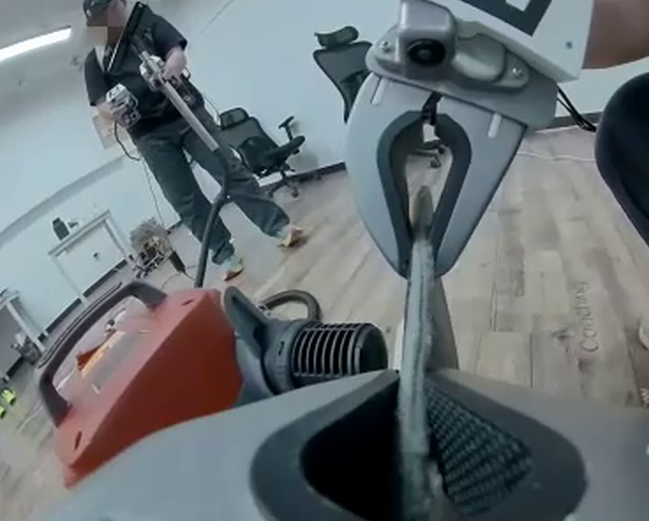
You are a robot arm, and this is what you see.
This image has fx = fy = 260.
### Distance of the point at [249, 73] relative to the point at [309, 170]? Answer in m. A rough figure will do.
Around 1.3 m

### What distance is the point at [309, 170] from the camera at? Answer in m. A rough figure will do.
Around 3.1 m

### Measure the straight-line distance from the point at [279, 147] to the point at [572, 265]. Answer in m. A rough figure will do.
Around 2.7 m

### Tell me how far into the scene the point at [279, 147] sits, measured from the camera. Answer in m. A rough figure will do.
Around 2.6 m

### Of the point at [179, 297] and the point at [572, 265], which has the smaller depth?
The point at [179, 297]

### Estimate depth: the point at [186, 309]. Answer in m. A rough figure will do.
Around 0.2 m

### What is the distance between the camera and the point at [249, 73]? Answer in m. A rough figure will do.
Around 2.7 m

